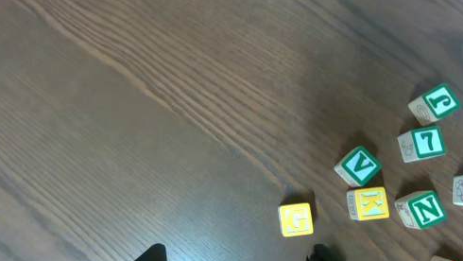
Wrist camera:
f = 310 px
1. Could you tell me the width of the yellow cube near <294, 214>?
3.2 cm
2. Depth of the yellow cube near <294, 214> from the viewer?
30.4 cm
